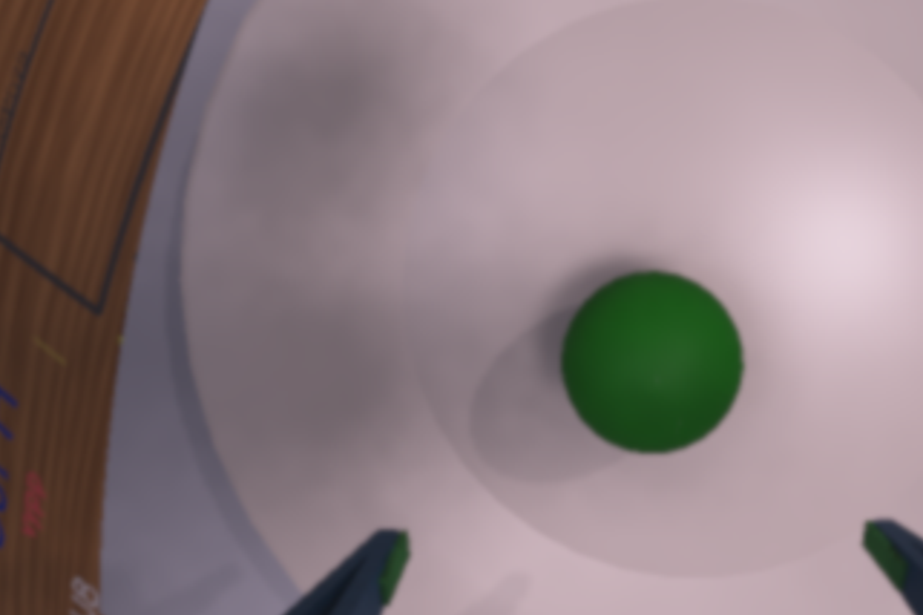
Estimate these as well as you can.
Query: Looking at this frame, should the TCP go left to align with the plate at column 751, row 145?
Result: No.
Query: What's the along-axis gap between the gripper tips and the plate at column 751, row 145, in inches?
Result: 3 inches.
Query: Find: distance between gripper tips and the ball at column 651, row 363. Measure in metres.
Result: 0.04 metres.
